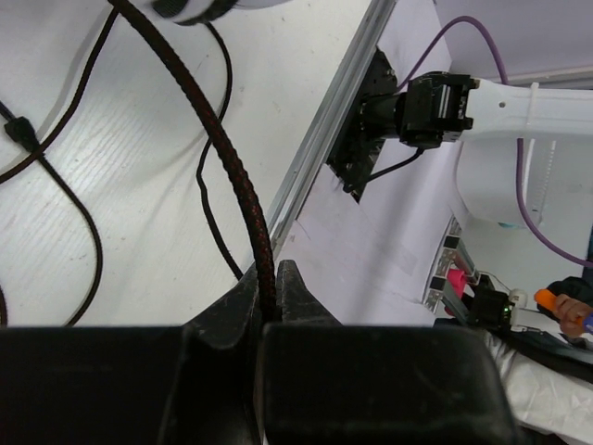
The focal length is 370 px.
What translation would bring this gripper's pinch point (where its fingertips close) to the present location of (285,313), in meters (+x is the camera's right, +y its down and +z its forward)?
(0.004, 0.004, -0.062)

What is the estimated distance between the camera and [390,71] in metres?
0.557

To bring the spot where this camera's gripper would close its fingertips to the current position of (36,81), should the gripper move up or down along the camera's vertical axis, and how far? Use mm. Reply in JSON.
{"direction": "up", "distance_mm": 116}

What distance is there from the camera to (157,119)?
0.313 m

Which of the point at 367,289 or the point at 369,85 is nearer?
the point at 369,85

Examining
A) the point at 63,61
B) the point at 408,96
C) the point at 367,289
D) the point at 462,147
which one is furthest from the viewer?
the point at 462,147

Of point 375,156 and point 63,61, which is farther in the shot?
point 375,156

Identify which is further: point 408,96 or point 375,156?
point 375,156

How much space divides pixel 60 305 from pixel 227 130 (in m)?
0.214

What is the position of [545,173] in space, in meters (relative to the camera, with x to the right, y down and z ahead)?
(0.624, -0.127, 0.878)

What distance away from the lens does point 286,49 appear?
410 millimetres

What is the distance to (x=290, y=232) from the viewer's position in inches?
17.87

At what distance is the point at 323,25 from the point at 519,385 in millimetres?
1093

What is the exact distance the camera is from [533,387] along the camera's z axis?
3.326 ft

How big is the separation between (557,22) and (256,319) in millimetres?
757

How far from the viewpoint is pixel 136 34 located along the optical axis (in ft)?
0.950

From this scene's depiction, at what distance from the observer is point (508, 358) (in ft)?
3.443

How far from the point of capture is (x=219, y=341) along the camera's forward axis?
67mm

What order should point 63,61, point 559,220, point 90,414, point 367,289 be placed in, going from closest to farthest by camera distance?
point 90,414
point 63,61
point 367,289
point 559,220

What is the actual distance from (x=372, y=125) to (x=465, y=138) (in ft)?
0.415

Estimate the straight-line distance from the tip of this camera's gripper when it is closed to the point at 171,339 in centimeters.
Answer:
11.4

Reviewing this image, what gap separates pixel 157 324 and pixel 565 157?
2.714m

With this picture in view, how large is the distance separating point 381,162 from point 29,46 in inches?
19.15

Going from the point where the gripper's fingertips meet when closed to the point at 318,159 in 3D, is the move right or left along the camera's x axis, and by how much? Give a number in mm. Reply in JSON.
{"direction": "right", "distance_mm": 43}

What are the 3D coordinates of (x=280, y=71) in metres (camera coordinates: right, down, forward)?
(-0.010, -0.173, 0.408)

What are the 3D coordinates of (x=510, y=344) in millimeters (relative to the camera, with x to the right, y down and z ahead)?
(650, 347, 1057)

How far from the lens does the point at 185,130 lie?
0.334 meters
